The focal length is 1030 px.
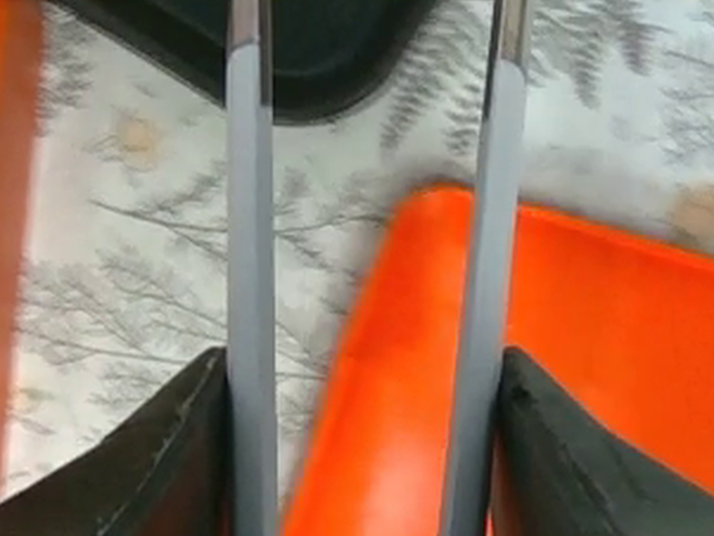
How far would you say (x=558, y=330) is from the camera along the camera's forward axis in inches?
13.18

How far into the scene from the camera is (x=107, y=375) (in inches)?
13.10

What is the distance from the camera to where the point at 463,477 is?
13.0 cm

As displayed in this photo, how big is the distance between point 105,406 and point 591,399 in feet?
0.52

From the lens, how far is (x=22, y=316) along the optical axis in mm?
328

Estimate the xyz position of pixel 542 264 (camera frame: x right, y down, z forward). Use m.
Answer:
(0.060, -0.001, 0.331)

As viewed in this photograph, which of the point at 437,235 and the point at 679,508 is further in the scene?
the point at 437,235

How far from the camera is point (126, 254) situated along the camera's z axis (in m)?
0.33

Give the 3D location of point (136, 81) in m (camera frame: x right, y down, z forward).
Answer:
(-0.068, -0.058, 0.319)

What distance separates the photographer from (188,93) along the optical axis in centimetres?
32.0

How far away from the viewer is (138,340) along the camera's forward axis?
0.33m

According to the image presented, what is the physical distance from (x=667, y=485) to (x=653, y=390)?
0.26 metres

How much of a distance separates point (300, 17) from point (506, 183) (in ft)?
0.65

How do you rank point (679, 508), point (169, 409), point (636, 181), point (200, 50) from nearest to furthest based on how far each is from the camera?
point (679, 508), point (169, 409), point (200, 50), point (636, 181)

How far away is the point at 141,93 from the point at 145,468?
0.24m

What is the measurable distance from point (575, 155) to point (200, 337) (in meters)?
0.13

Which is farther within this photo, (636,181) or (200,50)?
(636,181)

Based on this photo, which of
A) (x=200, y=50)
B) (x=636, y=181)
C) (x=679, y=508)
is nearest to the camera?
(x=679, y=508)

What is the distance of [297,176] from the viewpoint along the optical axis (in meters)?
0.33

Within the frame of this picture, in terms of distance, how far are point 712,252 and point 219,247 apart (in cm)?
16.0

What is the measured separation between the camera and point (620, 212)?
1.086ft

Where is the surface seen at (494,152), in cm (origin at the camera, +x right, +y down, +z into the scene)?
(1.8, -1.5, 13.3)

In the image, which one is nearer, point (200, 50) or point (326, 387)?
point (200, 50)
